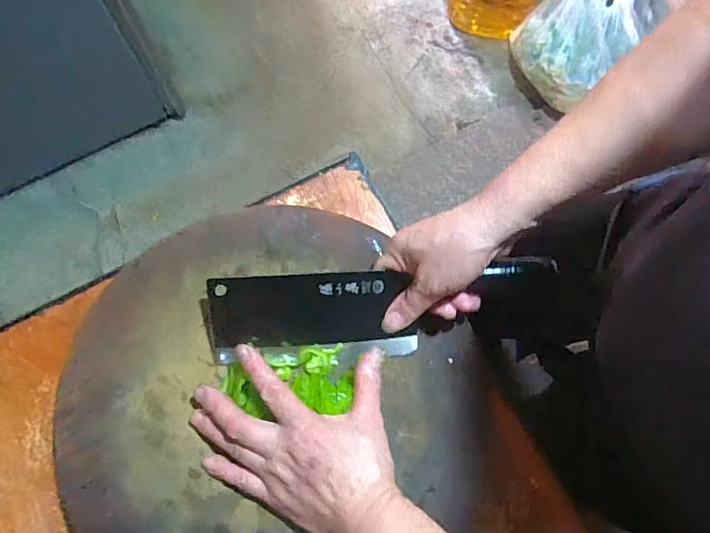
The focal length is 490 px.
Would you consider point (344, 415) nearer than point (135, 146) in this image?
Yes

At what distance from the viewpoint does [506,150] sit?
1412 mm

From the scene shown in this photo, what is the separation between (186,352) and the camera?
16.81 inches

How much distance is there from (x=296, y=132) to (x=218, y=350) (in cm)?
108.9

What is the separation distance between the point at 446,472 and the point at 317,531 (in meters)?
0.117

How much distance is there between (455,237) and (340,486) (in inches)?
7.92

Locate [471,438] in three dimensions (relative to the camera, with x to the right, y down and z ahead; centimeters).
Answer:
(10.1, 14.9, 42.3)

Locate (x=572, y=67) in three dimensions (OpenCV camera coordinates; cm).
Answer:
(58.0, -53.0, 130.0)

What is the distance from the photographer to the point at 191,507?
39.6cm

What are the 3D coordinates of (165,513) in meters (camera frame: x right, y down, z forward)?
(-0.153, 0.200, 0.394)

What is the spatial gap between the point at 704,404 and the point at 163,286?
407 millimetres

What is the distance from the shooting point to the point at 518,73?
1.480 metres

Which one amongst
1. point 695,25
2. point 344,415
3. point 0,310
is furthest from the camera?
point 0,310

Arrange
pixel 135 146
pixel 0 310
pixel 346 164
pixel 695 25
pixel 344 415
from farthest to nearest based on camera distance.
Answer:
pixel 135 146
pixel 0 310
pixel 346 164
pixel 344 415
pixel 695 25

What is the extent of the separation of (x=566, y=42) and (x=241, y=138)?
919 mm

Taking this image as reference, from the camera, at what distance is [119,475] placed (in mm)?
395

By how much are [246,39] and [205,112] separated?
331 mm

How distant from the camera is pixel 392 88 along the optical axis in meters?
1.491

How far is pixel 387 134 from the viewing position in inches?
56.80

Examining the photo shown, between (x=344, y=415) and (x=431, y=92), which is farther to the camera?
(x=431, y=92)

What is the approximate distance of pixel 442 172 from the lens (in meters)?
1.399

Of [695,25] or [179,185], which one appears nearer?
[695,25]

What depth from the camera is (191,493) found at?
1.306ft
